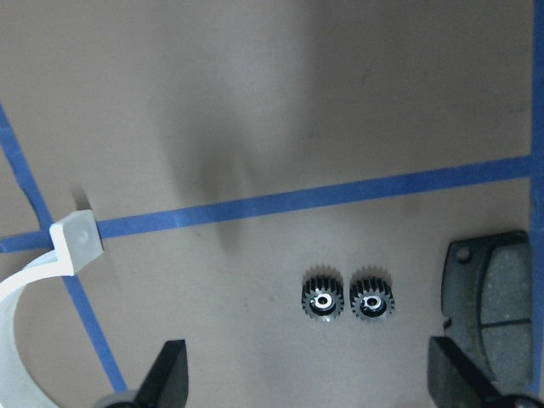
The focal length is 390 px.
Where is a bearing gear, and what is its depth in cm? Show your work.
Position in the image: (371, 295)
Edges: (350, 299), (393, 299)
Apparent size = 393 - 350 = 43 px
Physical size ≈ 2.1 cm
Depth = focal length * physical size / apparent size = 390 * 2.1 / 43 = 19.0 cm
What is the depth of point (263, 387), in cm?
23.5
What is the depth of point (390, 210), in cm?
18.6
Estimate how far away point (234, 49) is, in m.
0.165
